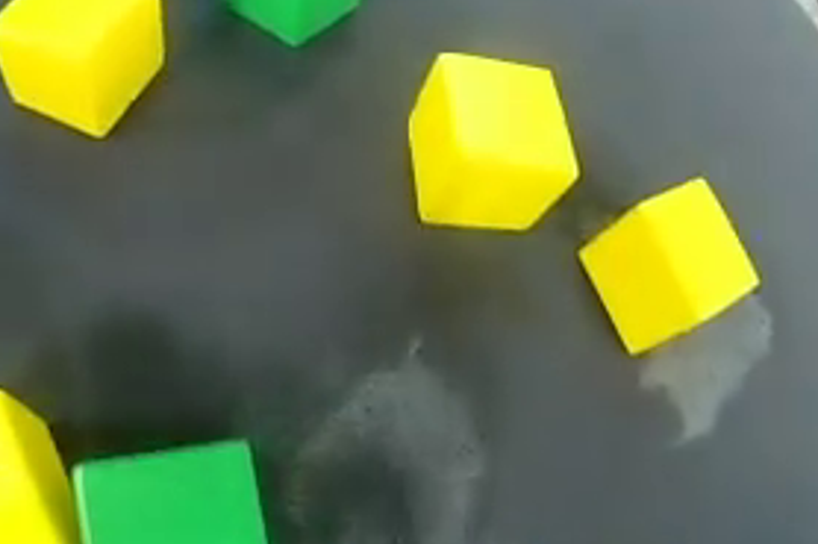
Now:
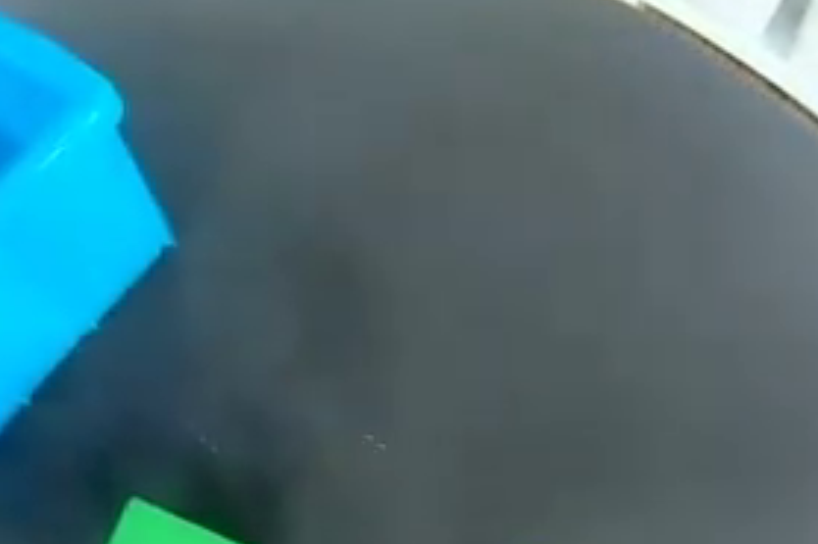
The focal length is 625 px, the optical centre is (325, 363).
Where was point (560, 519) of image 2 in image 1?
[614, 77]
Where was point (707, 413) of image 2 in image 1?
[731, 92]
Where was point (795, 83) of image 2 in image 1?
hidden
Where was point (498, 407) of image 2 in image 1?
[577, 0]
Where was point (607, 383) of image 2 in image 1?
[659, 32]
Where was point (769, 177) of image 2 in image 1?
[798, 26]
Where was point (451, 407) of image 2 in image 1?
out of view
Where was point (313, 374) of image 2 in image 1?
out of view
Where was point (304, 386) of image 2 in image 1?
out of view
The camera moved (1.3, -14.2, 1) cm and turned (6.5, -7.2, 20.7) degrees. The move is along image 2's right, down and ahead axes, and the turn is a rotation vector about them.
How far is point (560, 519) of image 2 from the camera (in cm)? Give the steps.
In image 1: (614, 77)
Lens distortion: too large to triangulate
Depth by eye: about 15.5 cm
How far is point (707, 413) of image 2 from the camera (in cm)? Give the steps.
In image 1: (731, 92)
Lens distortion: too large to triangulate
Depth by eye: about 15.9 cm
